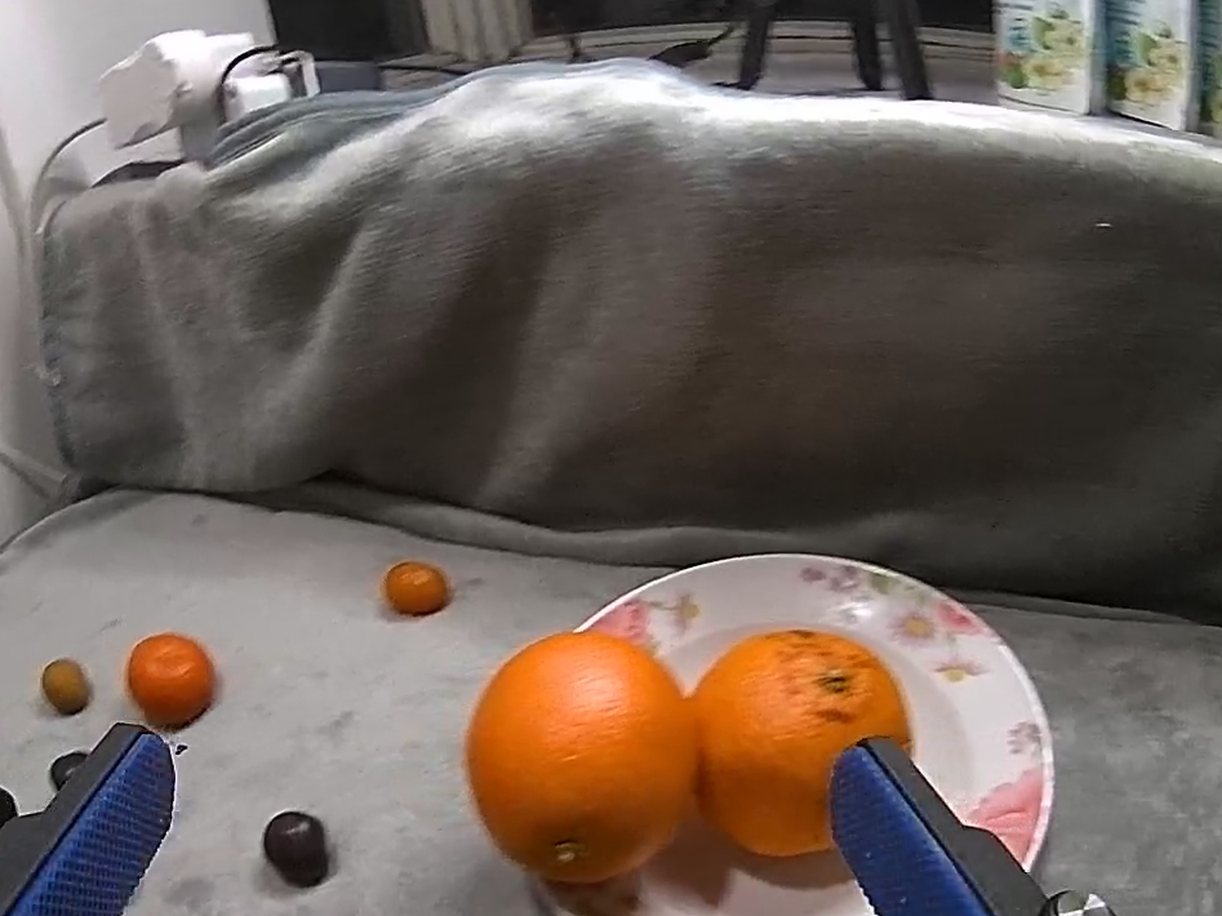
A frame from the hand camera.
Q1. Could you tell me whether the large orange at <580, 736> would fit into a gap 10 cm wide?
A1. Yes

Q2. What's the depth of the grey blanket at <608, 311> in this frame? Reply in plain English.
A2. Roughly 30.7 cm from the viewpoint.

